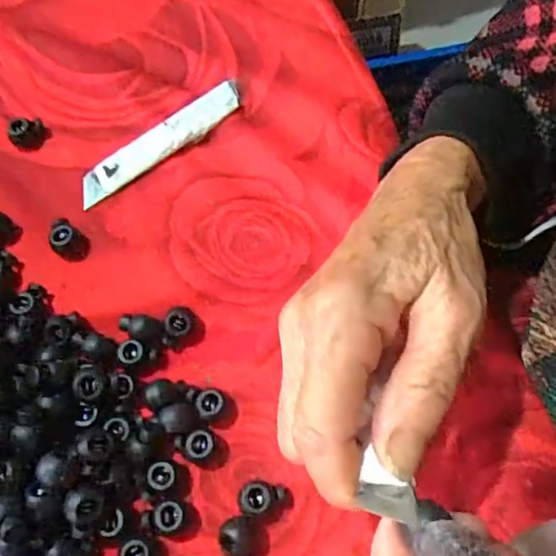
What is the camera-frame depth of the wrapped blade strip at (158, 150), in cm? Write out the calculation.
Edge pixels: (82, 195), (238, 93)
Real size across the line of sight ~ 10.0 cm
Apparent size = sqrt((238 - 82)**2 + (195 - 93)**2) = 186 px
Focal length ~ 590 px
Depth = focal length * real size / apparent size = 590 * 10.0 / 186 = 31.7 cm
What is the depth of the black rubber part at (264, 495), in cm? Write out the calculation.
Edge pixels: (238, 497), (289, 497)
Real size across the line of sight ~ 2.2 cm
Apparent size = 289 - 238 = 51 px
Depth = focal length * real size / apparent size = 590 * 2.2 / 51 = 25.5 cm
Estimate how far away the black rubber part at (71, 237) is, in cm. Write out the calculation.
Edge pixels: (50, 227), (86, 257)
Real size across the line of sight ~ 2.3 cm
Apparent size = sqrt((86 - 50)**2 + (257 - 227)**2) = 47 px
Depth = focal length * real size / apparent size = 590 * 2.3 / 47 = 28.9 cm
